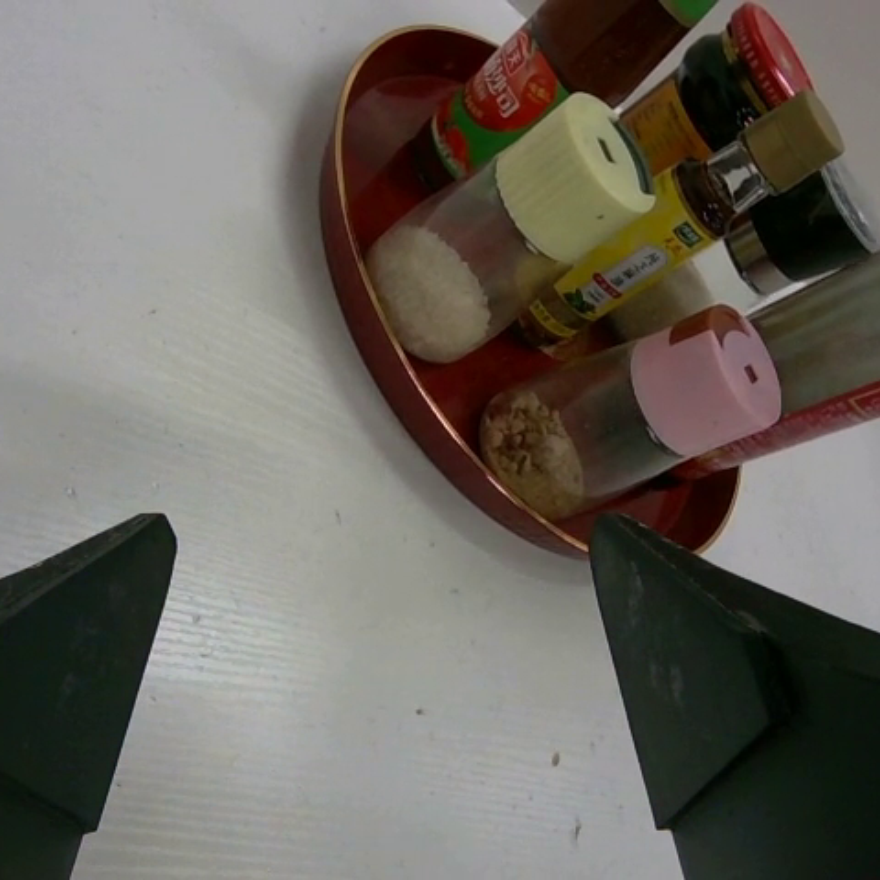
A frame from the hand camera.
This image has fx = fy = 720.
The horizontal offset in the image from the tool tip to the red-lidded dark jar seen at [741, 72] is 6.3 in right.
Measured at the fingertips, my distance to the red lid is 12.1 in.
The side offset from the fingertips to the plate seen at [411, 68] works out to 0.4 in right.
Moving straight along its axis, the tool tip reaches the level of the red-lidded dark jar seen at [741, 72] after 10.1 in.
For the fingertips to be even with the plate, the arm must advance 12.0 in.
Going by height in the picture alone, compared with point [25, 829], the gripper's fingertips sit higher.
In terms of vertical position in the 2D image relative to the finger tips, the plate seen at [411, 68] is further up.
